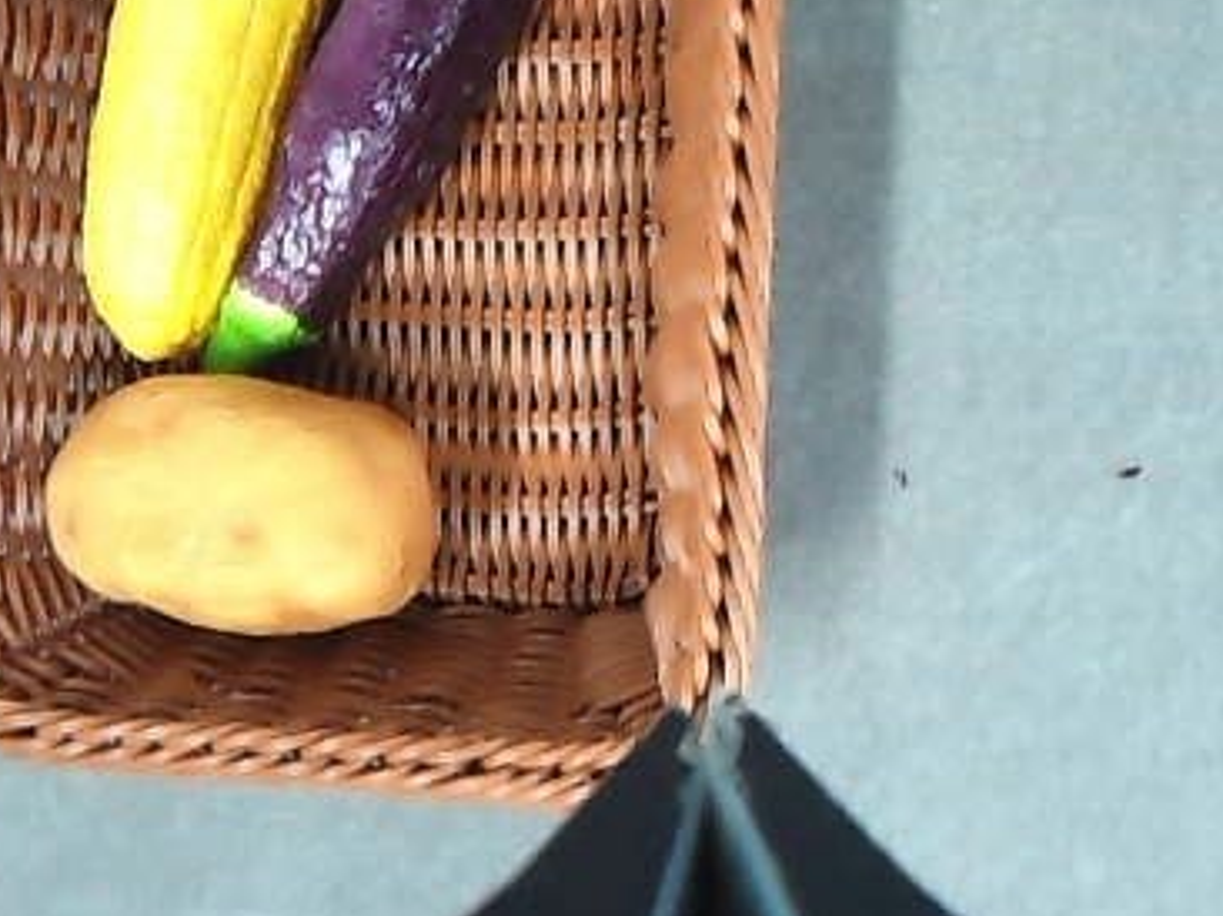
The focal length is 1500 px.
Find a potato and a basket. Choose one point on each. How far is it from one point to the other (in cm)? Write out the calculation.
Potato: at (218, 503), depth ≈ 31.7 cm
Basket: at (559, 322), depth ≈ 36.8 cm
Gap in the image plane ≈ 7.8 cm
Depth gap = 36.8 − 31.7 = 5.1 cm
Total distance = √(gap in the image plane² + depth gap²) = √(7.8² + 5.1²) = 9.3 cm
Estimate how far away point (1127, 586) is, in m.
0.357
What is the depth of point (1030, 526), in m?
0.361
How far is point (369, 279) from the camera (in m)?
0.374
